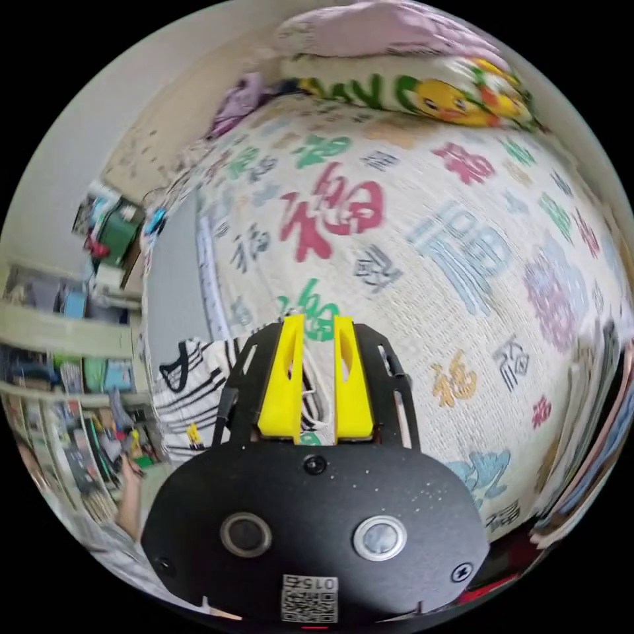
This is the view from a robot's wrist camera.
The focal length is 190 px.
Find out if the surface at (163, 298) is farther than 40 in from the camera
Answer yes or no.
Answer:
no
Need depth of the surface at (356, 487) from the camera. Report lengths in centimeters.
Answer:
Looks like 3.9 cm.
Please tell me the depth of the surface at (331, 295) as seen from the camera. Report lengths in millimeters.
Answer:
The camera is 306 mm from the surface at (331, 295).
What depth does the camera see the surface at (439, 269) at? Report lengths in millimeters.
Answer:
243 mm, roughly.
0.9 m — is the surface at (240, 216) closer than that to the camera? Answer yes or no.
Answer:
yes
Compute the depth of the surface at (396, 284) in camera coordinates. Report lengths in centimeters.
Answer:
About 26.7 cm from the camera.
